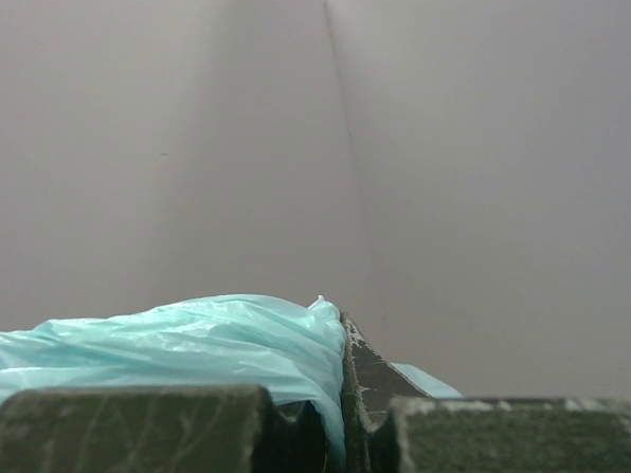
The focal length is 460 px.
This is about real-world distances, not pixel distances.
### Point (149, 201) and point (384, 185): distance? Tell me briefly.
I'd say 0.323m.

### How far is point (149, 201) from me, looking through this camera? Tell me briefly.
0.576m from the camera.

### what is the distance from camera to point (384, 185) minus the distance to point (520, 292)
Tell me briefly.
It's 0.155m deeper.

